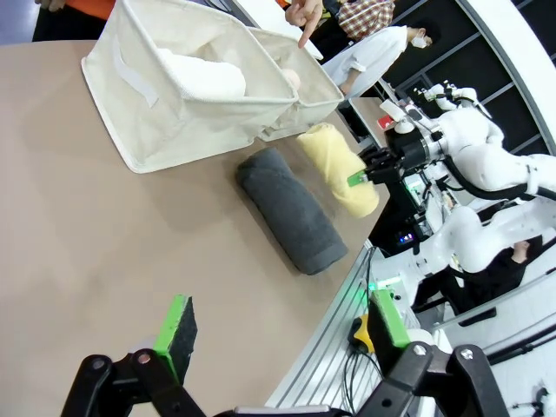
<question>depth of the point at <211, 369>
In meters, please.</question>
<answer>0.318 meters.</answer>
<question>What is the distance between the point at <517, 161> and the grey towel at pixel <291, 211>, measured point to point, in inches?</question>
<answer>18.1 inches.</answer>
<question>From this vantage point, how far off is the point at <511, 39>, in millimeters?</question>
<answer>2681 millimeters.</answer>
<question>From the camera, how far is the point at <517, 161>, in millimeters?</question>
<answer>483 millimeters.</answer>
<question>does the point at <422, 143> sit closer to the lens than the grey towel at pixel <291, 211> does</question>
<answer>Nope.</answer>
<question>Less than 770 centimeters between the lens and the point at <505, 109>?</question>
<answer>Yep.</answer>
